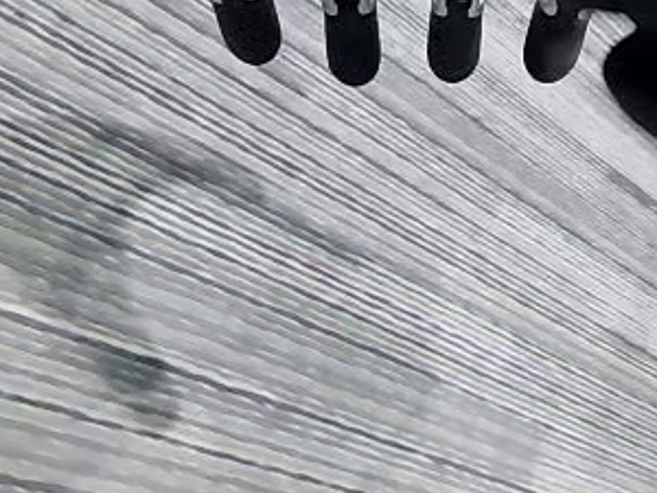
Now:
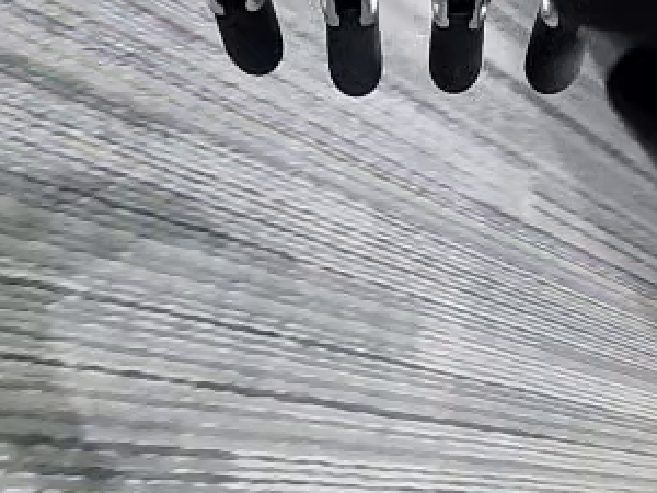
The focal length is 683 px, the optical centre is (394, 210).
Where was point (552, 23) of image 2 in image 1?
on the gripper
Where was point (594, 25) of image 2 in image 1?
on the gripper
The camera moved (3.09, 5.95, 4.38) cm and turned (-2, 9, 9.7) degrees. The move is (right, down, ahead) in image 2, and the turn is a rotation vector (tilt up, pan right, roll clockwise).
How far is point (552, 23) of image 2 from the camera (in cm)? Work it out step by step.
Match in image 1: it moves with the camera, so can't triangulate
Estimated depth ≈ 17.1 cm
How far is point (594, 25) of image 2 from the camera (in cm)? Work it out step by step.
Match in image 1: it moves with the camera, so can't triangulate
Estimated depth ≈ 6.8 cm
